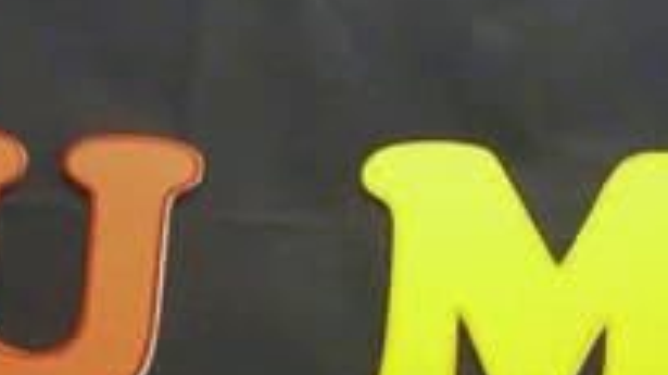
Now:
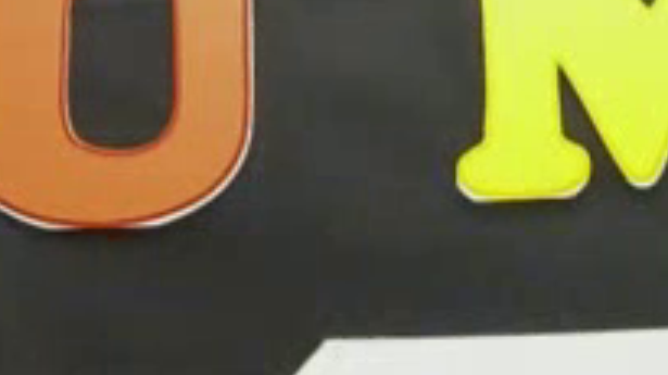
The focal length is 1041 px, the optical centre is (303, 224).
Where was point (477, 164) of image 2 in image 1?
out of view
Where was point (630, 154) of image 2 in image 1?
out of view
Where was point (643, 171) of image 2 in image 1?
out of view
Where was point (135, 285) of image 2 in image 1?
out of view
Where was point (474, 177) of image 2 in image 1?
out of view
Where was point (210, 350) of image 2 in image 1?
out of view
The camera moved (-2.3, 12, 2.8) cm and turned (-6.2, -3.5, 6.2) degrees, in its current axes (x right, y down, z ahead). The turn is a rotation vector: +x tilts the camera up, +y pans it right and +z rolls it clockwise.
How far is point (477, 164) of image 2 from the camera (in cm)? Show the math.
In image 1: out of view, so can't triangulate
Depth ≈ 84.0 cm
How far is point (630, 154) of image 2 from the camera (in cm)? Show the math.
In image 1: out of view, so can't triangulate
Depth ≈ 82.6 cm
